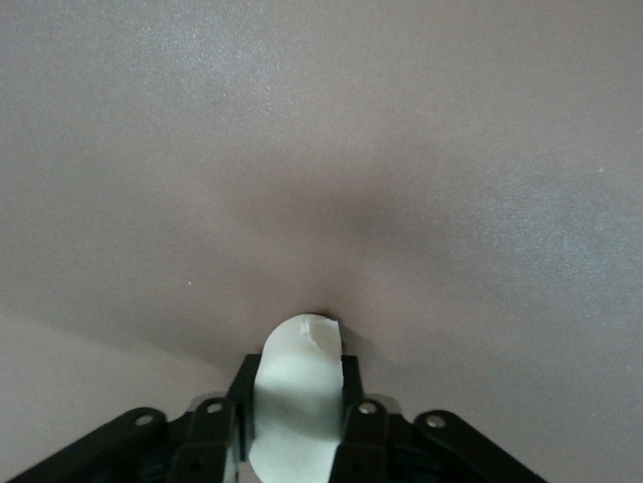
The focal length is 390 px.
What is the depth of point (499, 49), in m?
0.130
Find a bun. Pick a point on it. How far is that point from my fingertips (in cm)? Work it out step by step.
Where the fingertips would meet: pixel (300, 393), depth ≈ 16.4 cm
Bun: pixel (297, 397), depth ≈ 12.9 cm
Ahead = object depth − fingertip depth = 12.9 − 16.4 = -3.5 cm
Right of the fingertips ≈ 0.1 cm
Down from the fingertips ≈ -1.2 cm
Distance = √(ahead² + right² + down²) = √((-3.5)² + 0.1² + (-1.2)²) = 3.7 cm
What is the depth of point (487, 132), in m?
0.137
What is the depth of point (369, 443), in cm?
9.5
